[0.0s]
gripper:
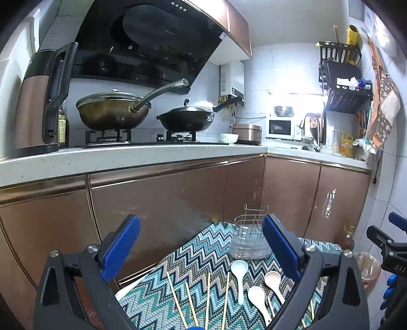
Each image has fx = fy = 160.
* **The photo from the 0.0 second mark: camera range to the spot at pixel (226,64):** 137.5 cm
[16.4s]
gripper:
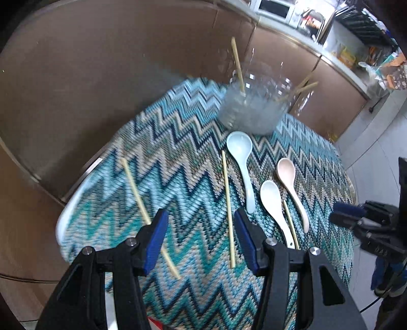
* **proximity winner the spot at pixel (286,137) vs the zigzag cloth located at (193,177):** the zigzag cloth located at (193,177)
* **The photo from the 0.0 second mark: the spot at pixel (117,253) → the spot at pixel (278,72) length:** 205.4 cm
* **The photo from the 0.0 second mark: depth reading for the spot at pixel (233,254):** 44.4 cm
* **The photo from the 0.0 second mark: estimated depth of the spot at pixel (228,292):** 30.5 cm
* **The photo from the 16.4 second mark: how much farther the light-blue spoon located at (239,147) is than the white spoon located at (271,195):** 4.5 cm
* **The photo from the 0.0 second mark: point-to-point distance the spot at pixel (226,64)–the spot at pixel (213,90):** 36.9 cm
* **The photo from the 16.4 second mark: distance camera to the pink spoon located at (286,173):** 27.1 cm
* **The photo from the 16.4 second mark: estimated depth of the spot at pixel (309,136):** 40.7 cm
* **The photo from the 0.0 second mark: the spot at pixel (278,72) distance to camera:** 141.7 cm
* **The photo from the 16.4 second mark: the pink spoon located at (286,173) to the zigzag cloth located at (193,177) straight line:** 17.9 cm
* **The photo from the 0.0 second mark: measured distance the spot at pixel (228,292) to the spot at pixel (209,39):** 126.5 cm
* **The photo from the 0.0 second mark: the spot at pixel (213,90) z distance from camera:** 143.8 cm
